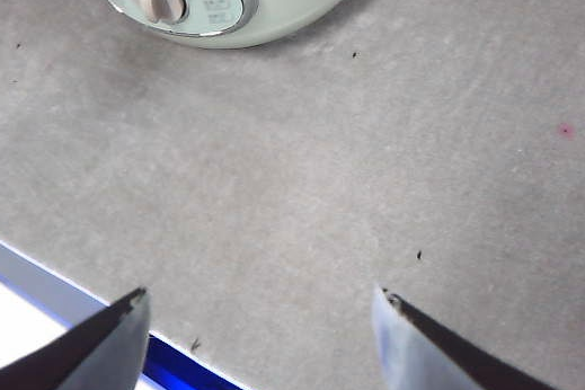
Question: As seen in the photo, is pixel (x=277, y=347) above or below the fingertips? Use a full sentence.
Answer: In the photo, pixel (x=277, y=347) is below the fingertips.

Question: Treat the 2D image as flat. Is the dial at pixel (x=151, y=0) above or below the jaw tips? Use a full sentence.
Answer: The dial at pixel (x=151, y=0) appears above the jaw tips in the 2D image.

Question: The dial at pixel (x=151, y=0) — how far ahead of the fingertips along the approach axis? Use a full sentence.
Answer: The dial at pixel (x=151, y=0) lies ahead of the gripper tips, along the gripper axis, by 239 millimetres.

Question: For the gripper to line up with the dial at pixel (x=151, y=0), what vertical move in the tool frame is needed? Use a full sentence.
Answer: In the tool frame, the up-or-down offset from the tool line to the dial at pixel (x=151, y=0) is 75 millimetres up.

